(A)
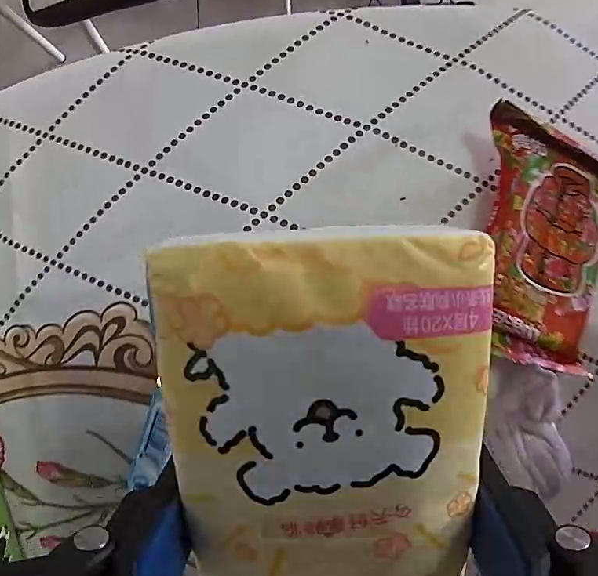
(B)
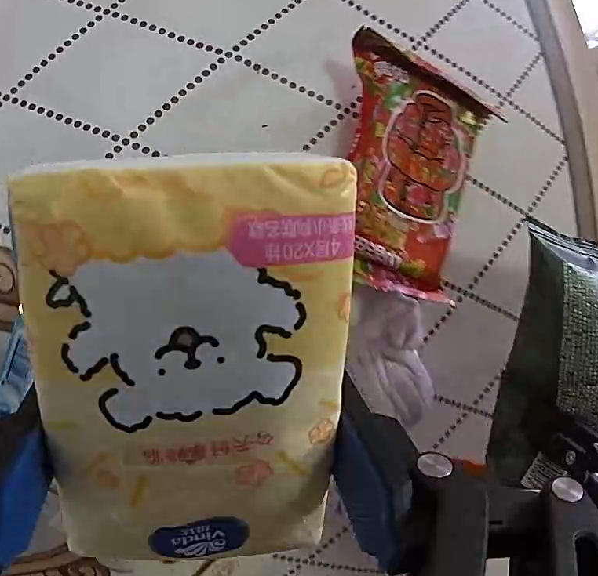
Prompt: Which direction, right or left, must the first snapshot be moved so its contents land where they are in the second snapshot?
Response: Left.

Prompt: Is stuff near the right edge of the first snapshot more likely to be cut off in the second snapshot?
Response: No.

